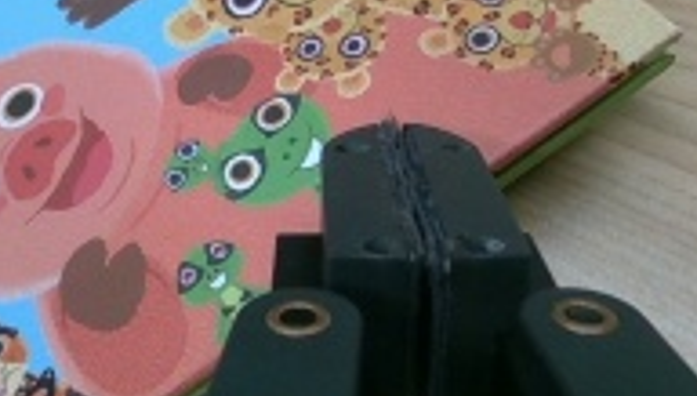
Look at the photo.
Prompt: does point column 5, row 270 sit closer to the lens than point column 531, row 325 does
Response: no

Prompt: Would point column 615, row 208 be farther from the viewpoint than point column 510, row 285?
Response: yes

Prompt: Point column 78, row 56 is further than point column 299, row 274 by how much? Roughly is fine.
Response: 0.06 m

Prompt: camera to point column 263, row 194 distance pls
Roughly is fine.
Response: 0.12 m

Prompt: Any idea how far point column 531, row 325 is from point column 5, row 270? Roughly is fine.
Response: 0.09 m

